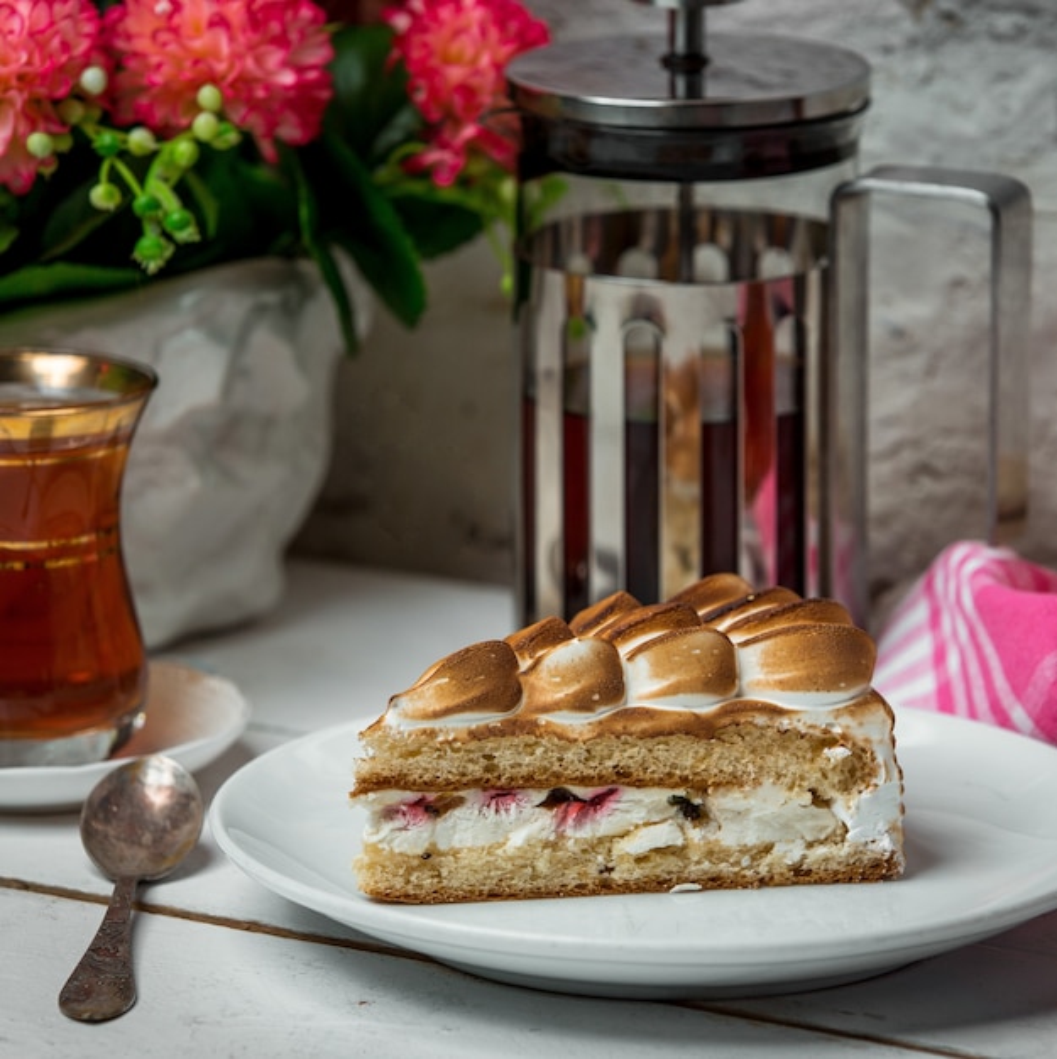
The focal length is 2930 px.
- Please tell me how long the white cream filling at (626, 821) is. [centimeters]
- About 11.4 centimeters.
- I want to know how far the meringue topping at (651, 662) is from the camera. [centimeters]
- It's roughly 63.2 centimeters from the lens.
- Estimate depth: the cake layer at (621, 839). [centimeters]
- 63.2 centimeters, roughly.
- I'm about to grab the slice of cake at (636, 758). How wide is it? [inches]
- Best guess: 2.5 inches.
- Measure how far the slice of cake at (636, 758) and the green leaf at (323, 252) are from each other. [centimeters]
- About 23.1 centimeters.
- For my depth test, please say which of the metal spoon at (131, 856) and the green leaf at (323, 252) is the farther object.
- That's the green leaf.
